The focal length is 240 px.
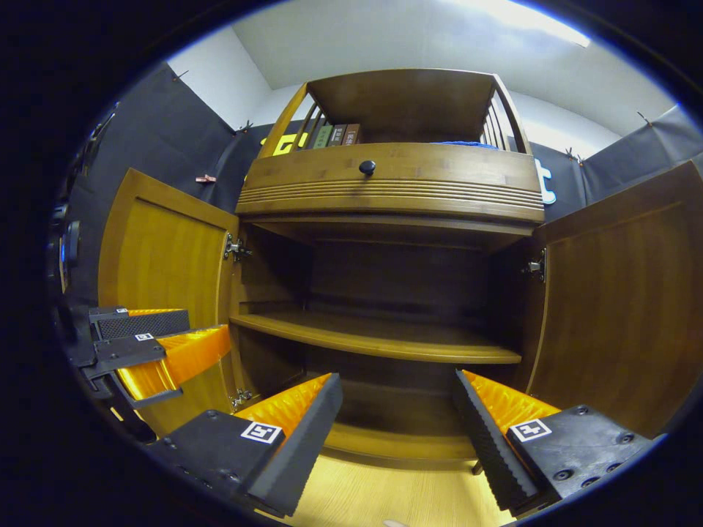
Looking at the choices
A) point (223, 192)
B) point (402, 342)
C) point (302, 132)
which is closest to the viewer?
point (402, 342)

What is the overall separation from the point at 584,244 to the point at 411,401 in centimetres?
68.1

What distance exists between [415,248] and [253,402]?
2.282ft

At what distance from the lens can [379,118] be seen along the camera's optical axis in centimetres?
69.4

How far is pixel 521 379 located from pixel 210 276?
1.825 feet

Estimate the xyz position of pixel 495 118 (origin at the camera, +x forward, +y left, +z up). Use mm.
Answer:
(485, -407, 520)

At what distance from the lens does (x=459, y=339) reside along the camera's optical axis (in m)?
0.418

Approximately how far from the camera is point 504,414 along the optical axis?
6.8cm

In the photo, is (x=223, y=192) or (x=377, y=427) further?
(x=223, y=192)

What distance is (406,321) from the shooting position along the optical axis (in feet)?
2.138

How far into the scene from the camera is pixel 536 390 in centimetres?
20.0

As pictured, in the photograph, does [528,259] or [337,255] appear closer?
[528,259]

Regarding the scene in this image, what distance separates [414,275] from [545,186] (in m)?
0.798

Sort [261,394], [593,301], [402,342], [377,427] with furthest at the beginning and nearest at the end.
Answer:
[261,394] > [377,427] > [402,342] > [593,301]

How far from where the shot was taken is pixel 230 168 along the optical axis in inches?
36.93

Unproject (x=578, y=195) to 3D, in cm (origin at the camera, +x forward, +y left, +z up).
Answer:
(68.4, -106.3, 40.2)

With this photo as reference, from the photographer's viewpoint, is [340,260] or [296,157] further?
[340,260]

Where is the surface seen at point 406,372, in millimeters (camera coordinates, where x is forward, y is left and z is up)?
(675, -164, -404)

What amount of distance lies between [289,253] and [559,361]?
2.170 ft

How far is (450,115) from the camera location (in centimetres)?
58.7

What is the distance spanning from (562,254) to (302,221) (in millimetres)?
405

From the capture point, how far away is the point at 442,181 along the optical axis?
0.321m

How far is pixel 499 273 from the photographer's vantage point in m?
0.469
